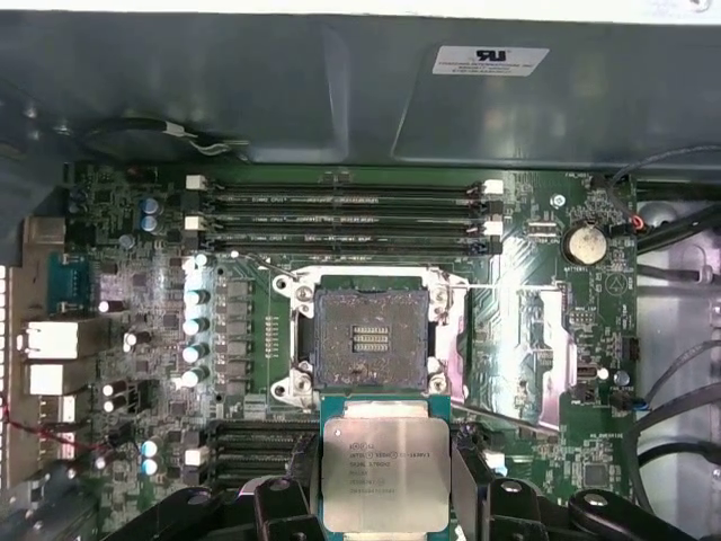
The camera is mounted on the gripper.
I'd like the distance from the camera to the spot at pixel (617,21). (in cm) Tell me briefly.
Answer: 8.9 centimeters, roughly.
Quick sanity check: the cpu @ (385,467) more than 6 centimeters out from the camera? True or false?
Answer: True
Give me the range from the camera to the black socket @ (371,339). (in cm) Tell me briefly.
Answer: Somewhere near 23.4 centimeters.
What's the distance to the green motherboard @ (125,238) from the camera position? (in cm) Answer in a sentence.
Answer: I'd say 23.4 centimeters.
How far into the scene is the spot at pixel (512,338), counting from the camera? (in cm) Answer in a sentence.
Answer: That's 23.8 centimeters.
